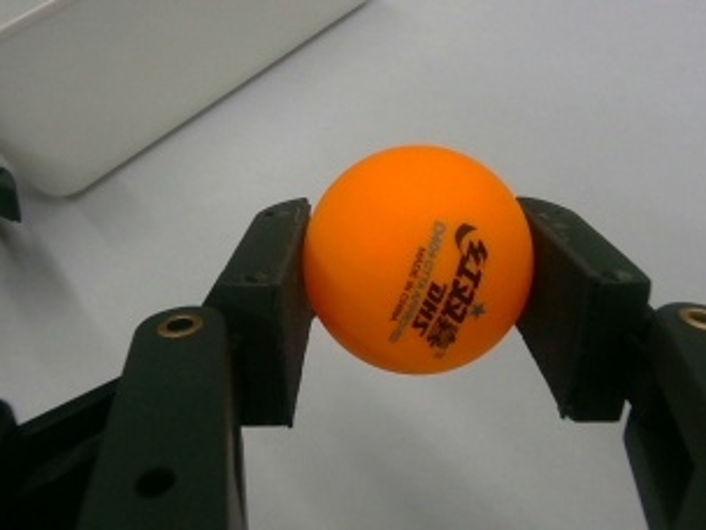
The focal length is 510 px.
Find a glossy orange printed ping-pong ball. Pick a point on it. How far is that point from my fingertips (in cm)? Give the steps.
Where the fingertips would meet: pixel (414, 289), depth ≈ 11.2 cm
Glossy orange printed ping-pong ball: pixel (419, 252), depth ≈ 8.1 cm
Ahead = object depth - fingertip depth = 8.1 - 11.2 = -3.1 cm
Right of the fingertips ≈ -0.2 cm
Down from the fingertips ≈ -0.8 cm
Distance = sqrt(ahead^2 + right^2 + down^2) = sqrt((-3.1)^2 + (-0.2)^2 + (-0.8)^2) = 3.2 cm
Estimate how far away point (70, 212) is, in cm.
28.9
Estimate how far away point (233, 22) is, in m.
0.300
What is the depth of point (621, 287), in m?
0.073
